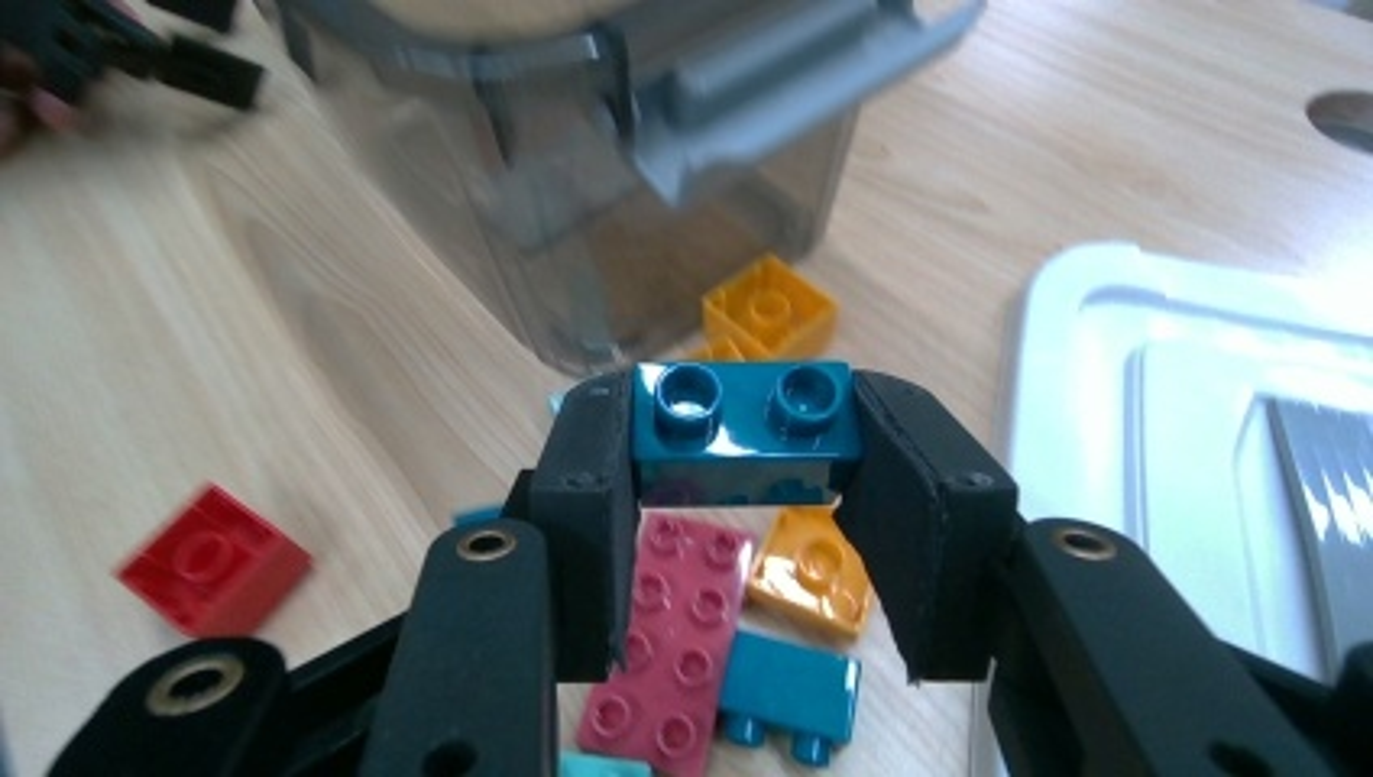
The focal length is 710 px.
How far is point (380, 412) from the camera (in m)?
0.24
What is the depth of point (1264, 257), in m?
0.26
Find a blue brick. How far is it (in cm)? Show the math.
Location: (746, 428)
Edge pixels: (746, 364), (746, 503)
Span in pixels = 503 - 364 = 139 px
True span ≈ 2.0 cm
Distance from the camera = focal length × true span / span in pixels = 710 × 2.0 / 139 = 10.2 cm
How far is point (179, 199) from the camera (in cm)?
30.6
